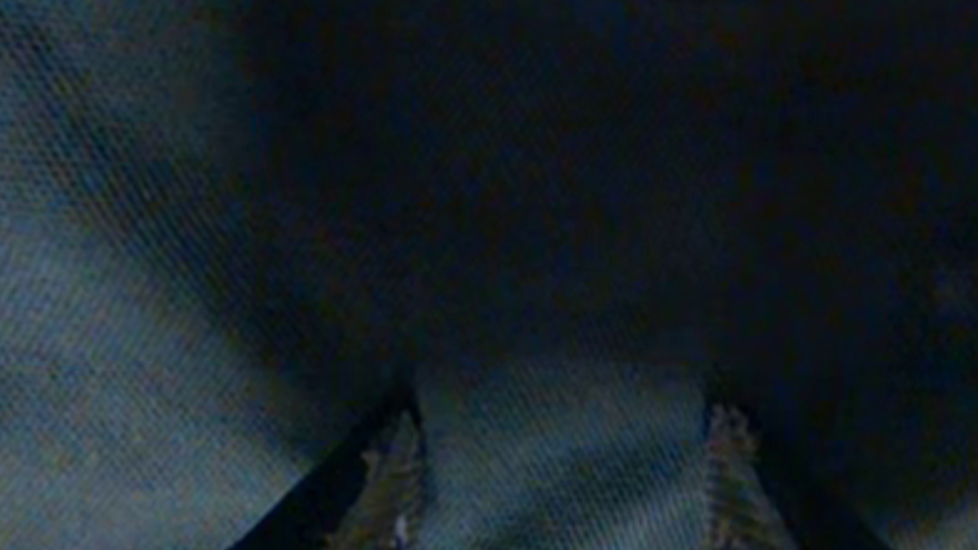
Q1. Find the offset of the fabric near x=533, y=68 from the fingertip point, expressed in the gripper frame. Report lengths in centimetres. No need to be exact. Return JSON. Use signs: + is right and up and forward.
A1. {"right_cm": 0, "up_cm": 4, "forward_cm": 1}

